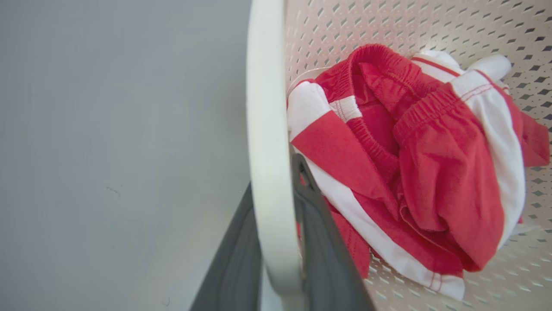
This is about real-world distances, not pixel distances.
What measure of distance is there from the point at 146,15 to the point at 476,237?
305mm

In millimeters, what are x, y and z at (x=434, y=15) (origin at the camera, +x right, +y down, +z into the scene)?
(128, -106, 161)

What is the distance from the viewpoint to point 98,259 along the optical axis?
16.9 centimetres

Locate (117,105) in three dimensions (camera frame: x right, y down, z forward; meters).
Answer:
(-0.140, -0.038, 0.183)

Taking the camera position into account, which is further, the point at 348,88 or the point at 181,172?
the point at 181,172

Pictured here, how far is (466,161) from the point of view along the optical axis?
10.3 cm

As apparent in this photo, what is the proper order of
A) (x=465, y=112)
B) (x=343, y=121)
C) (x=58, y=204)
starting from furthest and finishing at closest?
(x=58, y=204), (x=343, y=121), (x=465, y=112)

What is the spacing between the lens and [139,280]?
17.2cm

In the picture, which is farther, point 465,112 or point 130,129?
point 130,129

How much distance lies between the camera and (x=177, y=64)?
19.4cm

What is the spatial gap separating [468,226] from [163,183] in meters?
0.216

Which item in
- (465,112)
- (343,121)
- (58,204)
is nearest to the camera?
(465,112)

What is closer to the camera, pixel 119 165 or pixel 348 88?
pixel 348 88

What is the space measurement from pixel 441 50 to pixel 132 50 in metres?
0.283

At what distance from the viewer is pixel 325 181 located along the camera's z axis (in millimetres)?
149

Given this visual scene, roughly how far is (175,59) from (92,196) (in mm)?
140

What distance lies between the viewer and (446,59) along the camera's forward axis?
0.594 feet

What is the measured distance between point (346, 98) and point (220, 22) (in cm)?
14.6

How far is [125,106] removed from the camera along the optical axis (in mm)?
184

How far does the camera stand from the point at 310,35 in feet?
0.514

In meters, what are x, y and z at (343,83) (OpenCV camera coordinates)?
(0.050, -0.047, 0.153)

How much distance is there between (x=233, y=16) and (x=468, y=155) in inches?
8.64

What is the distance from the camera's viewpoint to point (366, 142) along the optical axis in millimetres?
145
